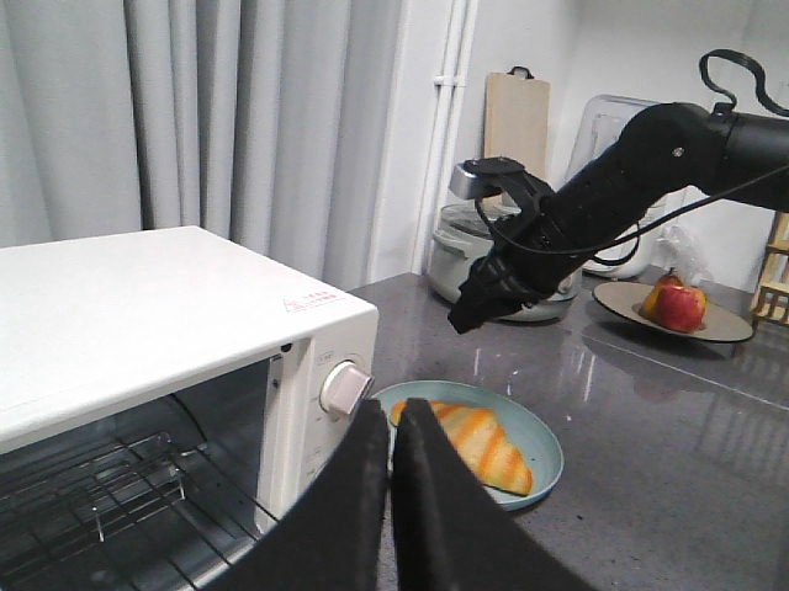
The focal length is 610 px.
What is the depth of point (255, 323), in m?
0.356
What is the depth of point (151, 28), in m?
0.624
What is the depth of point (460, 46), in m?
1.092
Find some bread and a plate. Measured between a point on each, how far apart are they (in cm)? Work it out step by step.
Bread: at (475, 431), depth ≈ 57.3 cm
Plate: at (530, 434), depth ≈ 62.4 cm
Difference in the image plane ≈ 6.5 cm
Depth difference = 62.4 − 57.3 = 5.1 cm
Straight-line distance = √(difference in the image plane² + depth difference²) = √(6.5² + 5.1²) = 8.3 cm
